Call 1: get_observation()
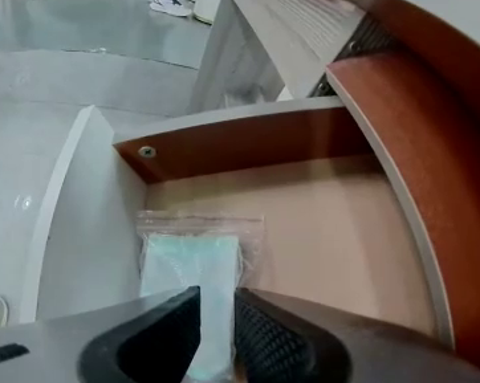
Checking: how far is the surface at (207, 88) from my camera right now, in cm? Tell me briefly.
About 74.9 cm from the camera.

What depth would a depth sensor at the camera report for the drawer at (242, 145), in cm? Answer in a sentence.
Its depth is about 13.7 cm.

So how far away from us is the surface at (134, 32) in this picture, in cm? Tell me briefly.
About 77.2 cm from the camera.

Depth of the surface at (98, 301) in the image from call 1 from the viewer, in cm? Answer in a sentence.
The surface at (98, 301) in the image from call 1 sits about 9.0 cm away.

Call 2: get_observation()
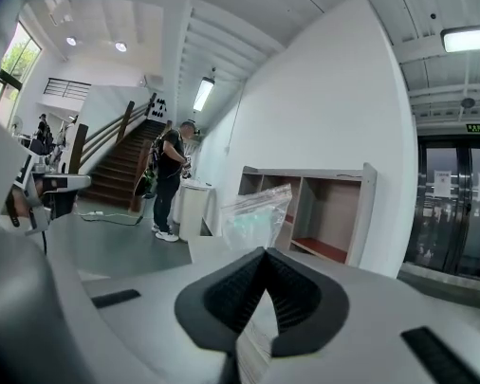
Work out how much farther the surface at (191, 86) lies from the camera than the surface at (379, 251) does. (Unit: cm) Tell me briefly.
Approximately 237.1 cm.

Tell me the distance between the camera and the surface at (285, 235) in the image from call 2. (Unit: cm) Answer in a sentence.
The camera is 77.3 cm from the surface at (285, 235) in the image from call 2.

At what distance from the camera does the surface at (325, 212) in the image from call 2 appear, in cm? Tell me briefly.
56.5 cm, roughly.

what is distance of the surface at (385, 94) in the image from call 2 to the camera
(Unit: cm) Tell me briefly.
Close to 32.3 cm.

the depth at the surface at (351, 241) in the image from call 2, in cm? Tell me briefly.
Depth: 34.3 cm.

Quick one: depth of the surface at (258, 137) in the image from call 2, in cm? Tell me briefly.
Depth: 129.4 cm.

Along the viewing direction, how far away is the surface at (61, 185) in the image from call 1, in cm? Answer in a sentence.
The depth is 8.0 cm.

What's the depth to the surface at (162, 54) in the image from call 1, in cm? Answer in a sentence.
That's 73.4 cm.

